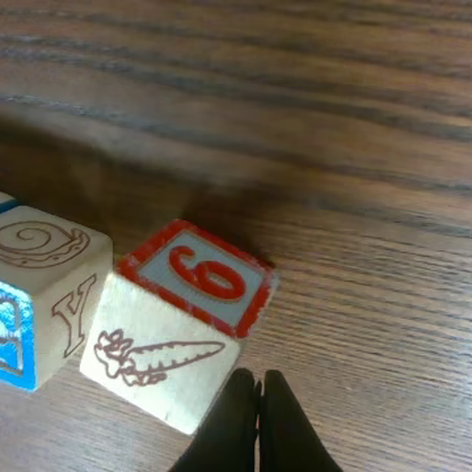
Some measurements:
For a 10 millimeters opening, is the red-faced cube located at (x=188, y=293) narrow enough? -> no
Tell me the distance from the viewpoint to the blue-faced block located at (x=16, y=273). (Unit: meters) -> 0.093 meters
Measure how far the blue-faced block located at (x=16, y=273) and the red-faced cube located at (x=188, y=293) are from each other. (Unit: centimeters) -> 3.9 centimeters
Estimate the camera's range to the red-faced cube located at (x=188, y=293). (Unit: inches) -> 3.5 inches
